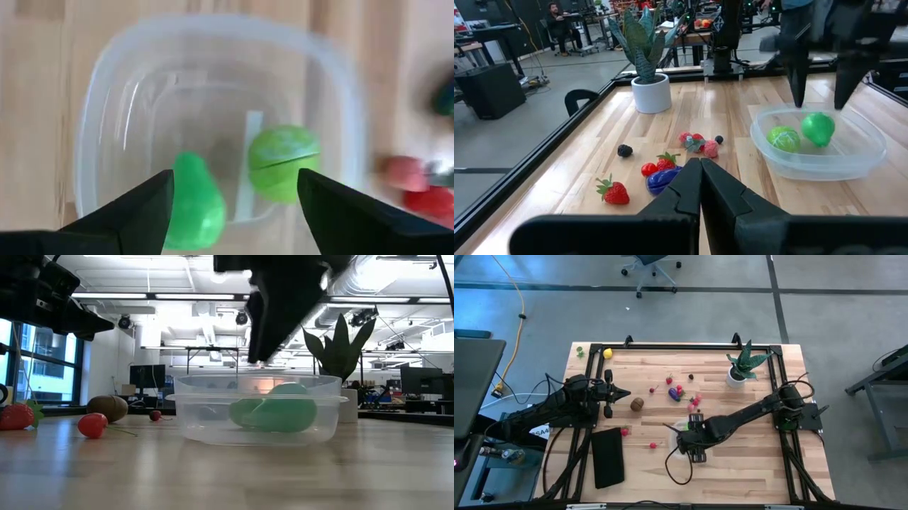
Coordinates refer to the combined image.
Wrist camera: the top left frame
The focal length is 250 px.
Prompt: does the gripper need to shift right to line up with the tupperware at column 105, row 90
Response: no

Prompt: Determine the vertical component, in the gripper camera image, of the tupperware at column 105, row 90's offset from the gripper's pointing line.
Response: up: 2.5 centimetres

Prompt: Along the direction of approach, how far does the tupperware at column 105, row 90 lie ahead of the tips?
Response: 8.2 centimetres

